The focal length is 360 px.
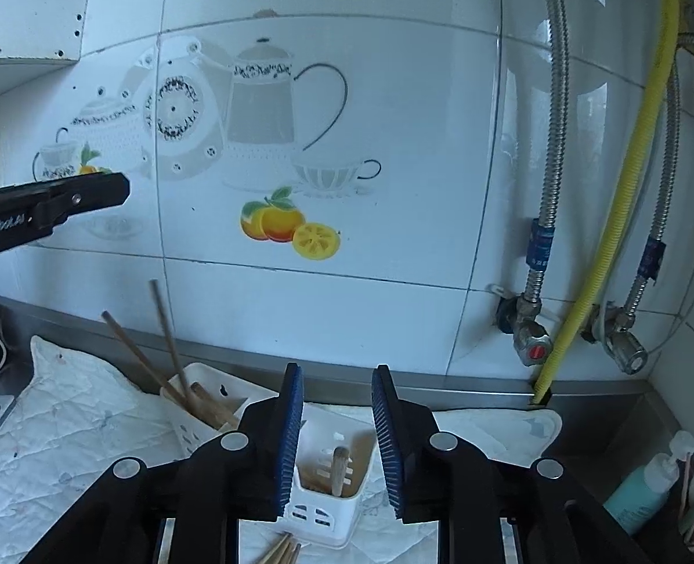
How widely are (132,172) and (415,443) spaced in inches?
15.09

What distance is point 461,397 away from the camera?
1.215 feet

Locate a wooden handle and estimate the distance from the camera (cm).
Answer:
(339, 465), 26.8 cm

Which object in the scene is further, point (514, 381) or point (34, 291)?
point (34, 291)

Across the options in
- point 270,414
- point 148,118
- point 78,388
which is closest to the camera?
point 270,414

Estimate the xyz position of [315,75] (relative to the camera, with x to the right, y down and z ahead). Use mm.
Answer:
(-26, -182, 276)

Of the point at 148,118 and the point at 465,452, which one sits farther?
the point at 148,118

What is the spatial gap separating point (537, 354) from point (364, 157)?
234 millimetres

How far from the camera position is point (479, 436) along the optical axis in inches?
14.77

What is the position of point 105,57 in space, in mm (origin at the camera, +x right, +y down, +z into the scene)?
(-265, -252, 269)

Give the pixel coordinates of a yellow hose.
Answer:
(631, 169)

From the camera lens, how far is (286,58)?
0.271 metres

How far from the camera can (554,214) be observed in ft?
0.873

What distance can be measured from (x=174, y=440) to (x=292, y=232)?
0.302 metres

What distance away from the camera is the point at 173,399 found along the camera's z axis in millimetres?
281

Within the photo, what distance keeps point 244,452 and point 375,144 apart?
0.280 meters

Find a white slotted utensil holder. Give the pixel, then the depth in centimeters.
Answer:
[328, 499], 24.7 centimeters

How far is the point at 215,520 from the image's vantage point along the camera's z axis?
52 millimetres

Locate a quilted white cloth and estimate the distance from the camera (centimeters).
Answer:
(62, 448), 32.0 centimeters

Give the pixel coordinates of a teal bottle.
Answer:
[642, 488]

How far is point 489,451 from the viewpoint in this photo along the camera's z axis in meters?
0.385

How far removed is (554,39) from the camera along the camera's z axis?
198 mm
